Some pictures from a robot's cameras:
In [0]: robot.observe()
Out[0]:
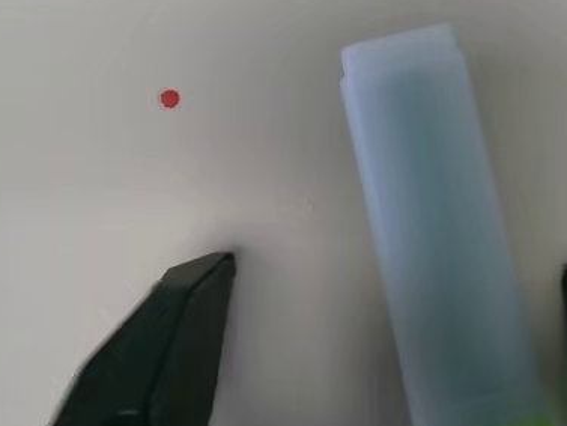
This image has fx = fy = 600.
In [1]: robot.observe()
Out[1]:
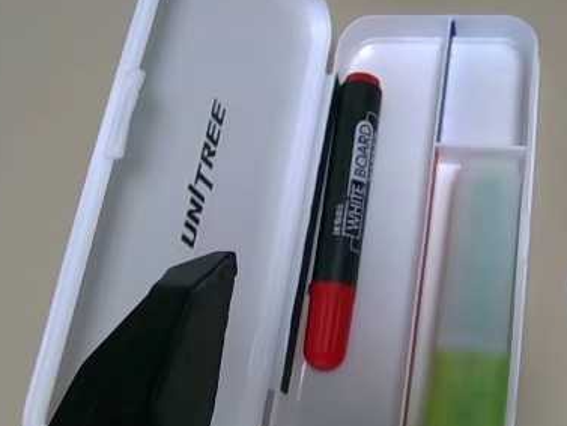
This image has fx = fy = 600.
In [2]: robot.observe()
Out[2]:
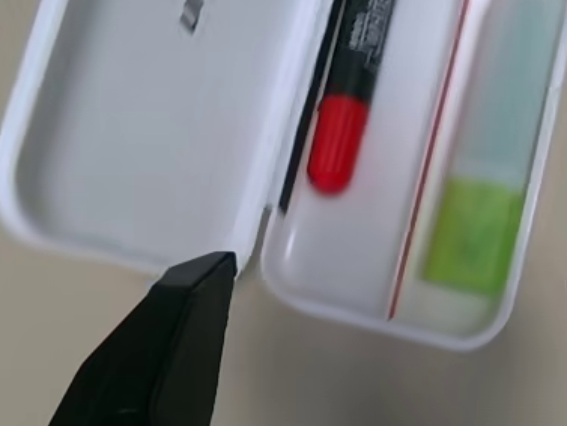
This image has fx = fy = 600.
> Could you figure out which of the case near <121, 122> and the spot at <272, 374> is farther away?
spot at <272, 374>
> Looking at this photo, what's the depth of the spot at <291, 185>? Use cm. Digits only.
21.6
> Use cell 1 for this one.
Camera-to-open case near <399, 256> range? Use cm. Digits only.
23.0
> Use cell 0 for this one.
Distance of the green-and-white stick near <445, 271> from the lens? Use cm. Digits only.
10.7
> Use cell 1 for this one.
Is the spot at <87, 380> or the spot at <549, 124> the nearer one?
spot at <87, 380>
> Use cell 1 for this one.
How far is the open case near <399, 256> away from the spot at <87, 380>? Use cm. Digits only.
16.2
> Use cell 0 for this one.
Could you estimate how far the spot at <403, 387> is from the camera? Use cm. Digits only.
11.2
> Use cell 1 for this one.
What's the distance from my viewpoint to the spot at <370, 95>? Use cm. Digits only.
25.2
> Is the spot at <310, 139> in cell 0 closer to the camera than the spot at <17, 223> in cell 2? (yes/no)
Yes
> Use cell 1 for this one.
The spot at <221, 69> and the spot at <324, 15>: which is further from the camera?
spot at <324, 15>
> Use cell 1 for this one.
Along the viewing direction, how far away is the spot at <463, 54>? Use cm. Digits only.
25.5
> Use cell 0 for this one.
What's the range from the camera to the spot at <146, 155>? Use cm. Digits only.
12.9
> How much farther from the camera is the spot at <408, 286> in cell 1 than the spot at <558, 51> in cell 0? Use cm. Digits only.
11.1
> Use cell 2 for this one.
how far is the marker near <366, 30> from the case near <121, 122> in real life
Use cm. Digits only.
9.3
